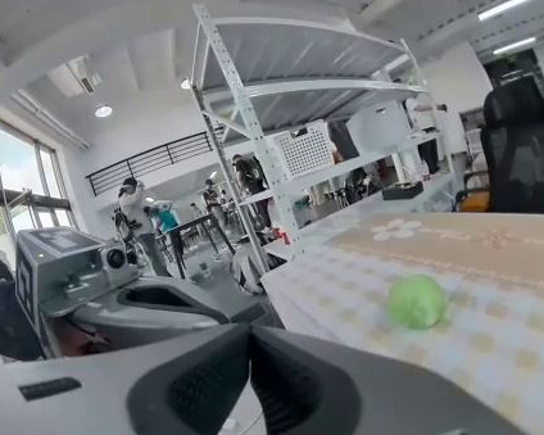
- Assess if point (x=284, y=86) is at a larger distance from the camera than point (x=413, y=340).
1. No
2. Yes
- 2.
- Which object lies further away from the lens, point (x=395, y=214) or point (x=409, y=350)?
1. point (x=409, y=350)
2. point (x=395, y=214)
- 2.
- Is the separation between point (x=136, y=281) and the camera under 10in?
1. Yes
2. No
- 1.
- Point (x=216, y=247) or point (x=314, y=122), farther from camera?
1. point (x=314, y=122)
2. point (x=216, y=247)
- 2.
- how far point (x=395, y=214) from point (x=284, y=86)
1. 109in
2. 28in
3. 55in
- 2.
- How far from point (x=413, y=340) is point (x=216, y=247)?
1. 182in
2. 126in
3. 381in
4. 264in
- 2.
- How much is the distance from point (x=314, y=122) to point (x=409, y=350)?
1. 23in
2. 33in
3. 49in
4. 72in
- 2.
